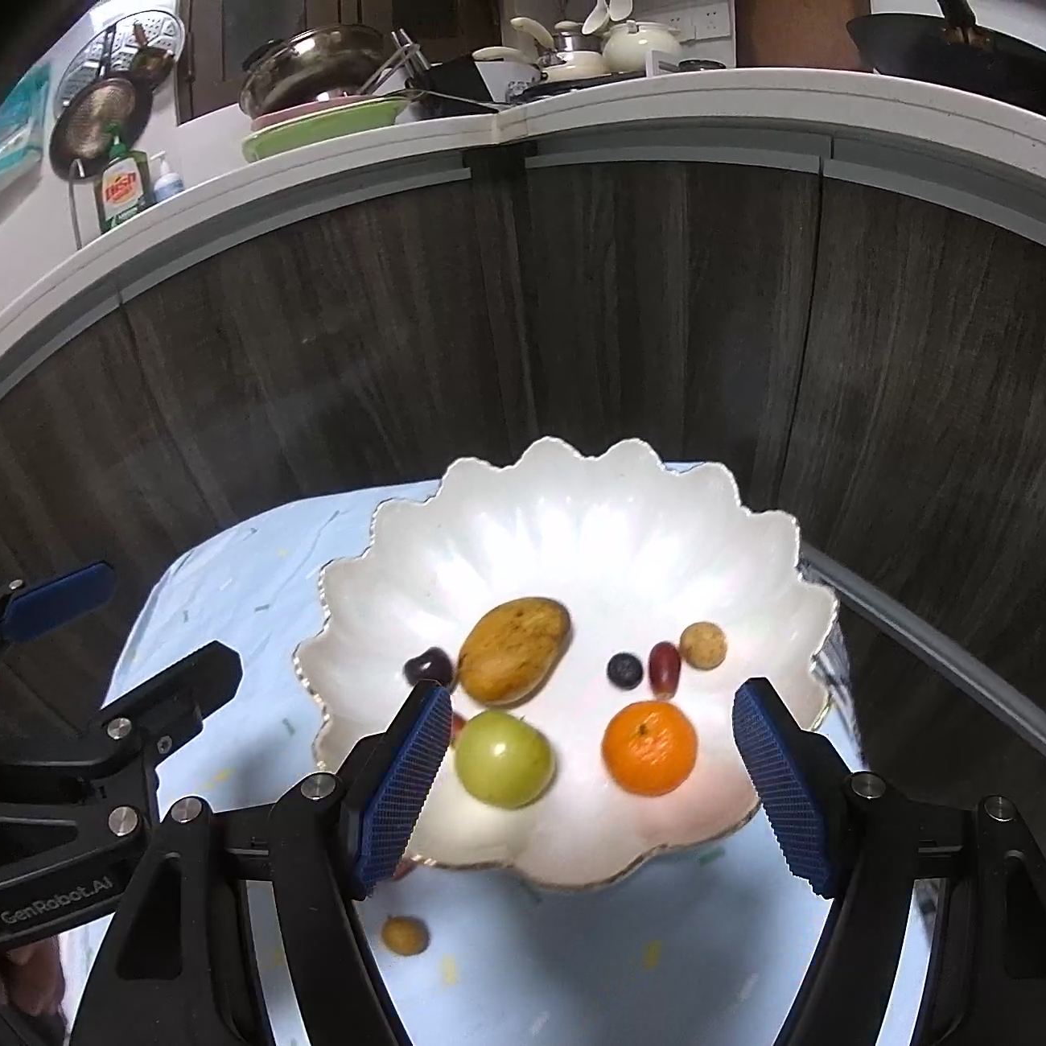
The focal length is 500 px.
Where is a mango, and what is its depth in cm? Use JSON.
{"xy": [514, 650], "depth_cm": 25.7}
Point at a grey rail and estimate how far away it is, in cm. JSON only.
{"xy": [987, 693], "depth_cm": 31.0}
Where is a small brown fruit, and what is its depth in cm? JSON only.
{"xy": [404, 936], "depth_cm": 16.7}
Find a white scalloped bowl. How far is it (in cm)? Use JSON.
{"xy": [585, 500], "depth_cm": 34.8}
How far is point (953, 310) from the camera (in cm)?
21.5
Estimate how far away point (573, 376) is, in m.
0.569
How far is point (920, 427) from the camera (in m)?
0.276
